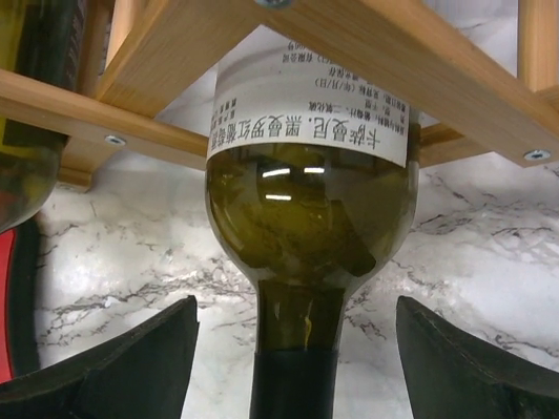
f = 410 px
- Would the test x > width / 2 evaluate to true for the light wooden wine rack located at (395, 42)?
- yes
- Cropping away the upper part of the picture bit by bit, which of the label located at (281, 91) or the wine bottle located at (311, 184) is the last to remain?
- the wine bottle
